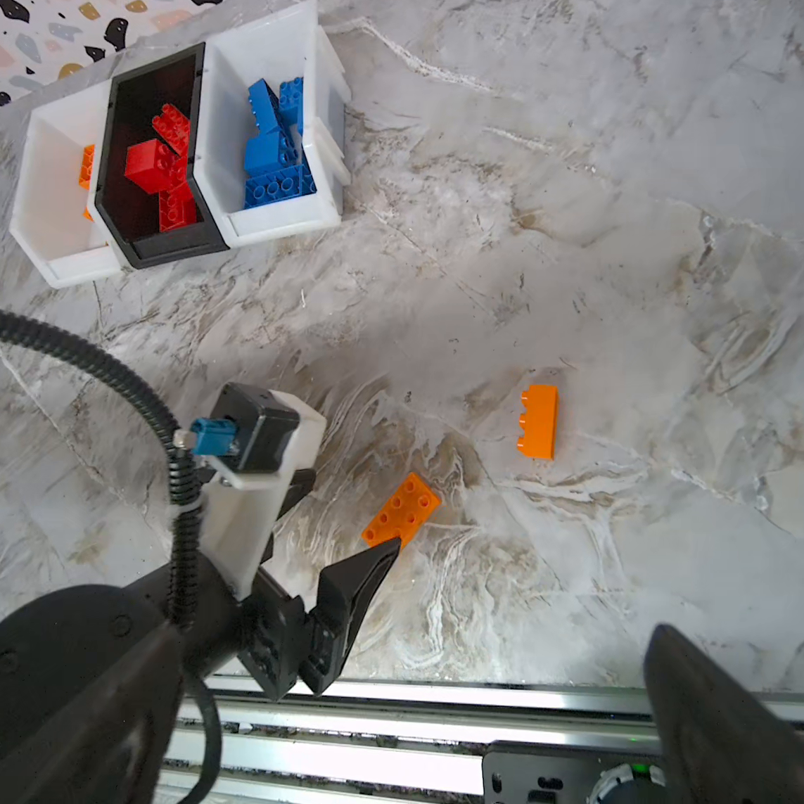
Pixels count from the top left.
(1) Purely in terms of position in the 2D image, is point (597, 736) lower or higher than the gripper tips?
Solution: lower
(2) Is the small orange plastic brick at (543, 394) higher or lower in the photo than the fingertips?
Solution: higher
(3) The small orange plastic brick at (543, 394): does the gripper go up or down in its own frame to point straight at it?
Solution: down
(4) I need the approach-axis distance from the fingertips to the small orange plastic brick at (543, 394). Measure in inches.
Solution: 9.0 in
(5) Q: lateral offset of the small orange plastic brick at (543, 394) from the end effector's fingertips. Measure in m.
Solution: right: 0.094 m
